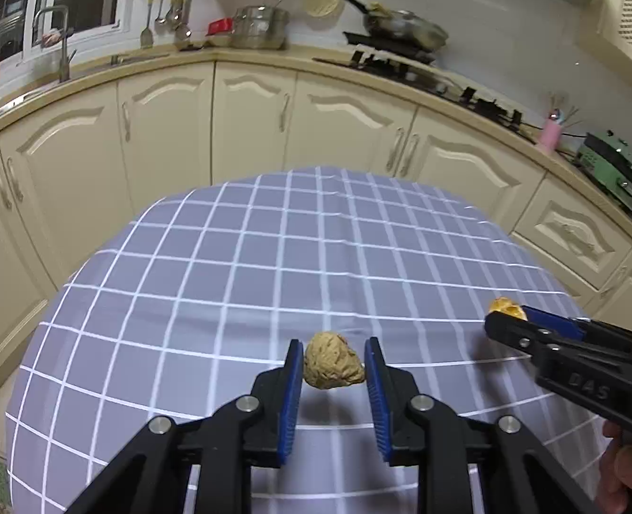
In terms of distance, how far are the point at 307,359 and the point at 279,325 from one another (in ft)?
0.214

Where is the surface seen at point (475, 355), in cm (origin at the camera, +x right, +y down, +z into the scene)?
(11.8, 7.2, 18.5)

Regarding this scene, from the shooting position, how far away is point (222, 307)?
18.5 cm

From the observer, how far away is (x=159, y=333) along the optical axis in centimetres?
16.1

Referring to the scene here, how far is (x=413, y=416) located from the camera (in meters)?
0.068

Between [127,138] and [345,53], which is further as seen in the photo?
[345,53]

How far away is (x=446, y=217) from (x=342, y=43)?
1.341m

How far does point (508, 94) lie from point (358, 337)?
4.388ft

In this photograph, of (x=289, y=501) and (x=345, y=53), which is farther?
(x=345, y=53)

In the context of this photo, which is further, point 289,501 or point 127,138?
point 127,138

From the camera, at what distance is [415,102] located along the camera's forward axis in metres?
0.706

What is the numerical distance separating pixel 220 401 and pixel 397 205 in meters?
0.269

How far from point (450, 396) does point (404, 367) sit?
38 millimetres

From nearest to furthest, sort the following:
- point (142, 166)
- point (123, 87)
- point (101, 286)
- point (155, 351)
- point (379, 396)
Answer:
point (379, 396) → point (155, 351) → point (101, 286) → point (123, 87) → point (142, 166)

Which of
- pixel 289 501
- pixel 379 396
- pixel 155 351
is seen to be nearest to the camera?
pixel 379 396

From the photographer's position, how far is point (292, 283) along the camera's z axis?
0.210m

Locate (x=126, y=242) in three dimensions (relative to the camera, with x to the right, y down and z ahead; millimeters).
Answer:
(-164, -15, 214)

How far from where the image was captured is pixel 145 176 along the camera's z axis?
0.964 m

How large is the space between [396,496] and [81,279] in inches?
10.35

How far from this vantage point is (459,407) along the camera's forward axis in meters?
0.152

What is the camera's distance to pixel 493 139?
2.103 feet

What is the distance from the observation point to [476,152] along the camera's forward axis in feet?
2.266

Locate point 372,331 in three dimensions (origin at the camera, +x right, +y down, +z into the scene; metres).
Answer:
(0.038, 0.050, 0.190)
